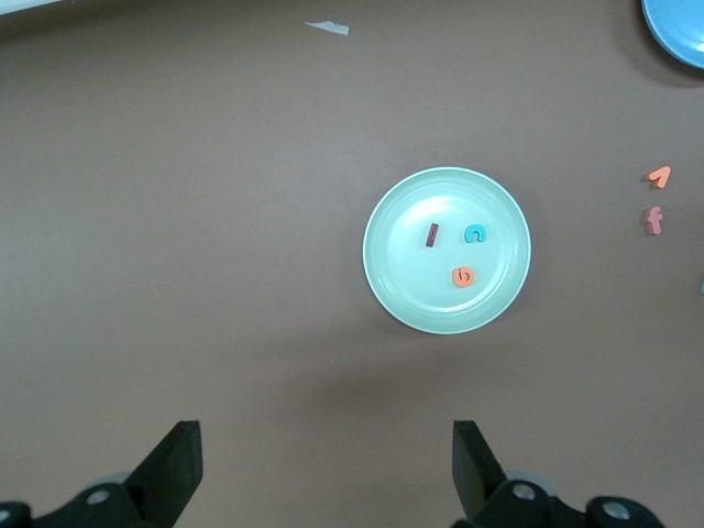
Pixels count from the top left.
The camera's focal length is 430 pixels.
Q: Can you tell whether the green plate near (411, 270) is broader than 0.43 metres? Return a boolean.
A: False
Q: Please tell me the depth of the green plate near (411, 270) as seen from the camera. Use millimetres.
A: Around 520 millimetres.
